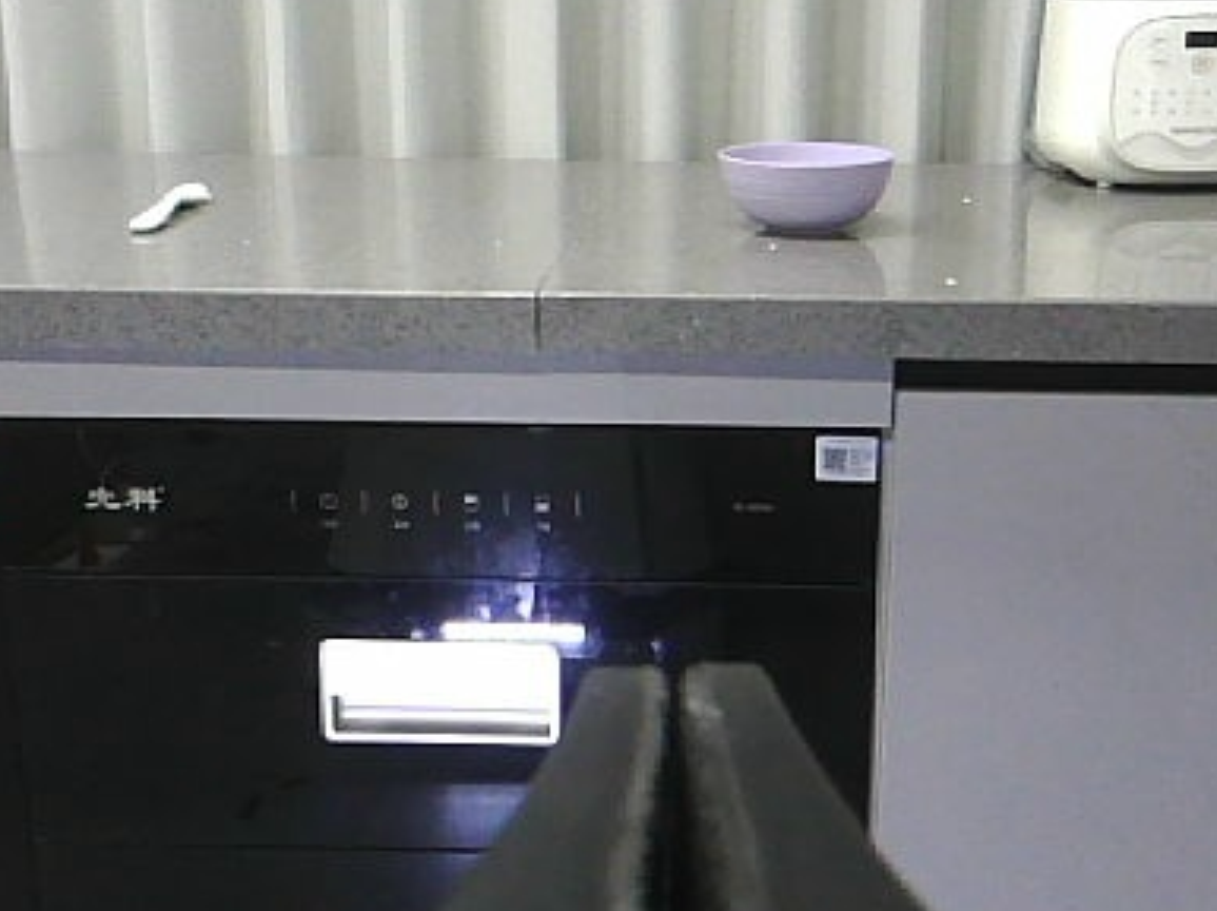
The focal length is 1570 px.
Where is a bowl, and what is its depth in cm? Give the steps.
Location: (795, 185)
Endpoints: (728, 188), (883, 188)
Apparent span = 883 - 728 = 155 px
True span ~ 11.4 cm
Depth = focal length * true span / apparent span = 1570 * 11.4 / 155 = 115.5 cm
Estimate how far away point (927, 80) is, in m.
1.575
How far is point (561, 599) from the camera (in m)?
1.061
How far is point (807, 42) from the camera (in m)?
1.566
